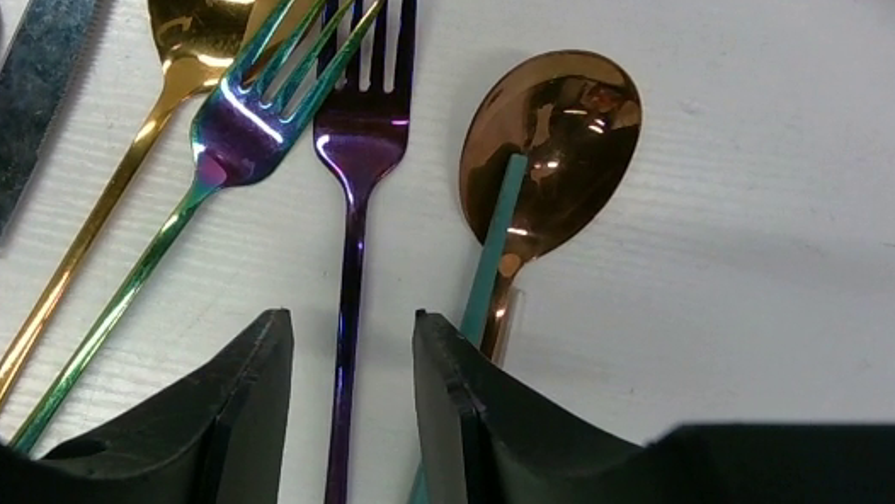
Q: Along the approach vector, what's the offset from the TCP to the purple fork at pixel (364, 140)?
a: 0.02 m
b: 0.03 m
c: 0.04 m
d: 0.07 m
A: c
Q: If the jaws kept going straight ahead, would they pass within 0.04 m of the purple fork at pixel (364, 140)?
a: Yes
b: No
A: a
